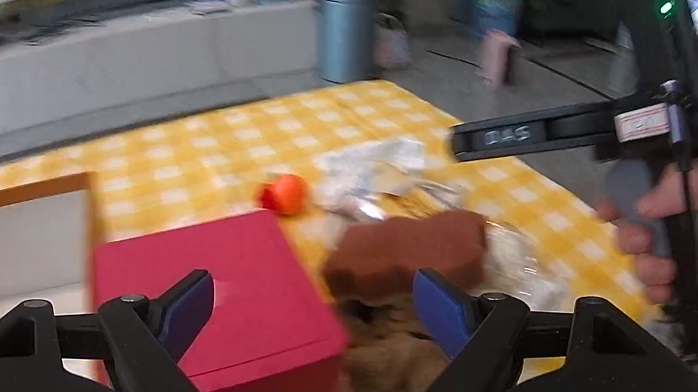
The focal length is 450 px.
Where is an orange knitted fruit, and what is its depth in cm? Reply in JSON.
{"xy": [282, 193], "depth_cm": 44.3}
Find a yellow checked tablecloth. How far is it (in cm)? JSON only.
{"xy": [215, 142], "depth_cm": 58.4}
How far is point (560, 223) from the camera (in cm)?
44.7
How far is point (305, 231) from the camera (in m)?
0.44
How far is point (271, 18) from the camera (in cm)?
177.6
